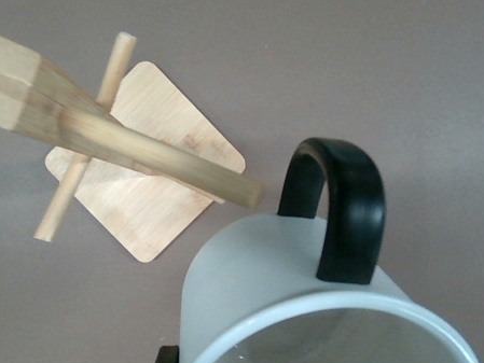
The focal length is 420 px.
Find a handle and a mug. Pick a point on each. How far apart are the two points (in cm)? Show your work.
Handle: pixel (321, 161), depth ≈ 12.3 cm
Mug: pixel (325, 336), depth ≈ 20.2 cm
Gap across the image ≈ 7.6 cm
Depth gap = 20.2 − 12.3 = 7.9 cm
Total distance = √(gap across the image² + depth gap²) = √(7.6² + 7.9²) = 11.0 cm
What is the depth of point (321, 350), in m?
0.20
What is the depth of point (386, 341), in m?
0.17
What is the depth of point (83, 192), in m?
0.45
